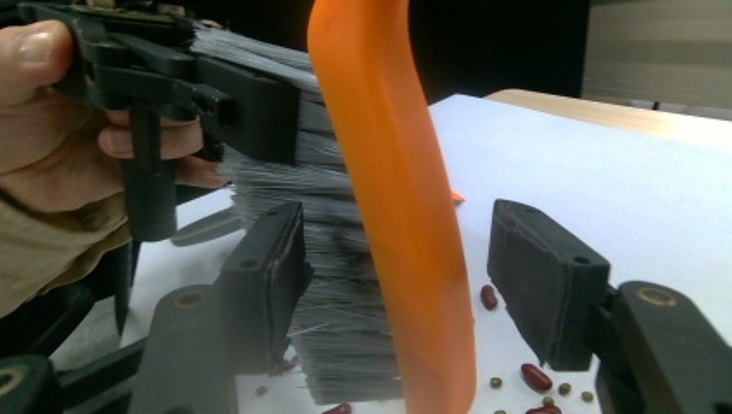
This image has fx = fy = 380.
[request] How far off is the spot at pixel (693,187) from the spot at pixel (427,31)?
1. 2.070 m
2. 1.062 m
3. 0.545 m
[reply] 2.
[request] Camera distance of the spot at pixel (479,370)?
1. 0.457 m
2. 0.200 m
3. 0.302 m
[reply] 2.
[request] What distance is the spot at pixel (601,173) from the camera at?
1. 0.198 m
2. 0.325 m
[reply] 2.
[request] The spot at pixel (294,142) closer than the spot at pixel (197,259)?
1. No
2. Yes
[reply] 2.
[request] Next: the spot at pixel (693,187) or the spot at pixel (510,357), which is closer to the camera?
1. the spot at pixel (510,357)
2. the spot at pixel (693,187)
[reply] 1.
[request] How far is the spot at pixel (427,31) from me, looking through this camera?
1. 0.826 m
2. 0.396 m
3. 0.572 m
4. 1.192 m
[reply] 4.
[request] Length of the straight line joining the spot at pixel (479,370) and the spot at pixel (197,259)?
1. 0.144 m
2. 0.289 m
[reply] 2.
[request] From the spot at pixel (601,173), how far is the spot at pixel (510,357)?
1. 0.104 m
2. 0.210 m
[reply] 2.
